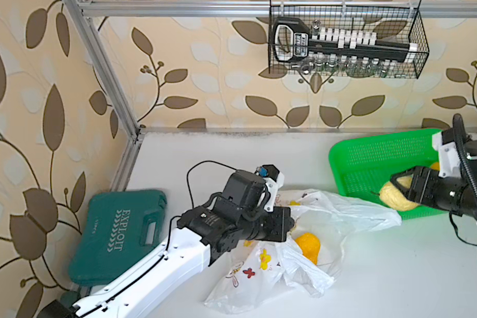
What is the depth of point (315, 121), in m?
1.26
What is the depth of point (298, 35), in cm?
84.3
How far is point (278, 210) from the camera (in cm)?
71.8
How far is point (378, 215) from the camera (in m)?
0.83
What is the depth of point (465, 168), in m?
0.60
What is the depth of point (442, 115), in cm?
121.2
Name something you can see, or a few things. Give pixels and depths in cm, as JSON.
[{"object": "black white tool set", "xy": [295, 39], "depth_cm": 85.5}]
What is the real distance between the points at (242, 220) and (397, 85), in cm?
72.3
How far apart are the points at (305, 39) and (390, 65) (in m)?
0.21
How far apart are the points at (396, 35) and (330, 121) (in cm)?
35.2
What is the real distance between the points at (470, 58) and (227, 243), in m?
0.88
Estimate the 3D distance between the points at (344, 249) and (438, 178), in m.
0.33
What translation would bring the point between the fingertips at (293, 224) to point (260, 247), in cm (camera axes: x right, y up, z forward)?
-7.0, -4.6, -1.4
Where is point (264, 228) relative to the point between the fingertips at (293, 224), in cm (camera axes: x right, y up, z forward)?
-5.4, 1.0, -11.6
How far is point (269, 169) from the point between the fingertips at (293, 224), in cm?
14.3
